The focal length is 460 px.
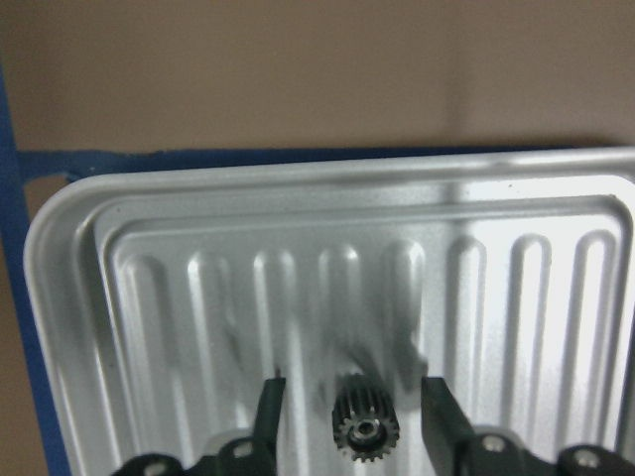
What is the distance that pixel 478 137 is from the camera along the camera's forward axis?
137 mm

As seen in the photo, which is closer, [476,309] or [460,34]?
[460,34]

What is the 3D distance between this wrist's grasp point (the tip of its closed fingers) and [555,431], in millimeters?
73

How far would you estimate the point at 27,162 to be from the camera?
0.136 metres

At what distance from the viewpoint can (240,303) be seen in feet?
0.485

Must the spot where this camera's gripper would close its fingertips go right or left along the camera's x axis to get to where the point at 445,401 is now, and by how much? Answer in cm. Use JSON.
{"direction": "right", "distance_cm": 2.4}

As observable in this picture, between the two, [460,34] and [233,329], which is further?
[233,329]

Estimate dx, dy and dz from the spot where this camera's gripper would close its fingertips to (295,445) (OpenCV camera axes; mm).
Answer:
(-20, 15, 2)

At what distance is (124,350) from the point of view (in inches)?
5.93

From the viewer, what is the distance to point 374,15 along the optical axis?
0.128m

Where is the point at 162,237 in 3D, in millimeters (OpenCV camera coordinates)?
(-48, 0, 142)

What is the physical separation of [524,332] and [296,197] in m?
0.088

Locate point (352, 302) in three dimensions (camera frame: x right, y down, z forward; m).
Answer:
(0.011, 0.021, 0.149)

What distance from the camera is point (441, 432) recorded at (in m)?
0.120

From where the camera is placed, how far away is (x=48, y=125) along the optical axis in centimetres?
13.4

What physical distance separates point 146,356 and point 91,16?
103 millimetres

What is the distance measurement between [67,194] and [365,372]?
0.105 m

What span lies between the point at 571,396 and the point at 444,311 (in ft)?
0.185

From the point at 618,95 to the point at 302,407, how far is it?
139mm

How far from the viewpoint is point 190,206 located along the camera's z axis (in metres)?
0.139

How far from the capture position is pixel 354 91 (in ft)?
0.437

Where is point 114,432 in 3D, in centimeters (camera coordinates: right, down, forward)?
(-7.0, 6.7, 15.8)

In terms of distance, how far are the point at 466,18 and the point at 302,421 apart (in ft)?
0.450
